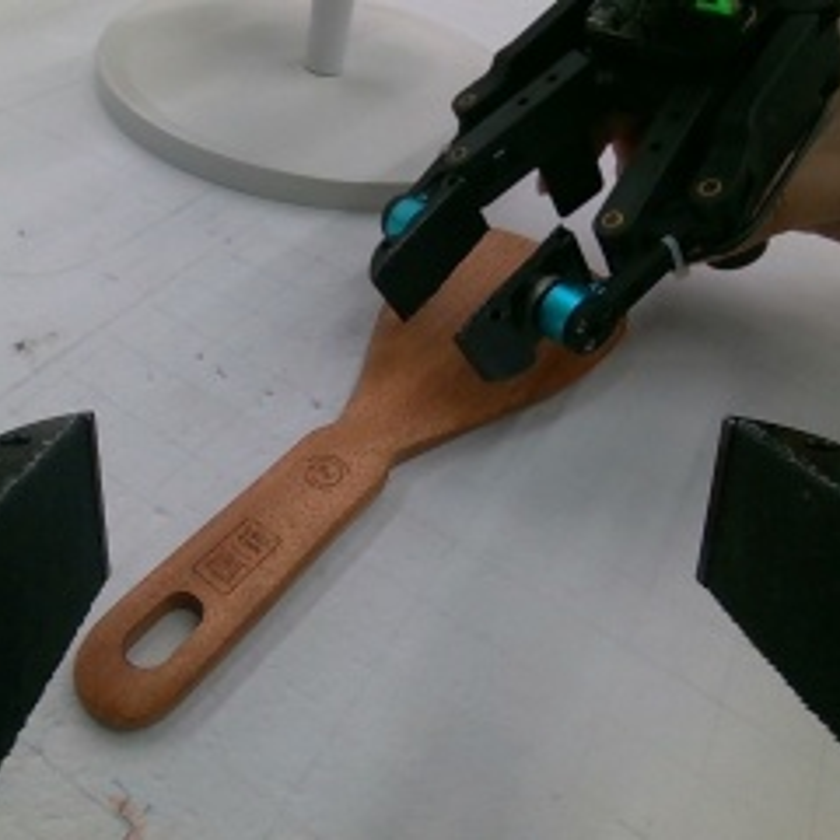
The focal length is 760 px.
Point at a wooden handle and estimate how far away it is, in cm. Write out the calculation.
Position in the image: (222, 579)
Edge pixels: (91, 710), (363, 438)
Size in the image = √((363 - 91)² + (710 - 438)²) = 385 px
Physical size ≈ 9.5 cm
Distance from the camera = focal length · physical size / size in the image = 760 · 9.5 / 385 = 18.8 cm
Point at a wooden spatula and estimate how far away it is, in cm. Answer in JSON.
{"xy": [418, 400], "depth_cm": 22.4}
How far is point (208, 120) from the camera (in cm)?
31.1
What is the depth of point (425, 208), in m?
0.222
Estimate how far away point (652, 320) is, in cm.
28.1
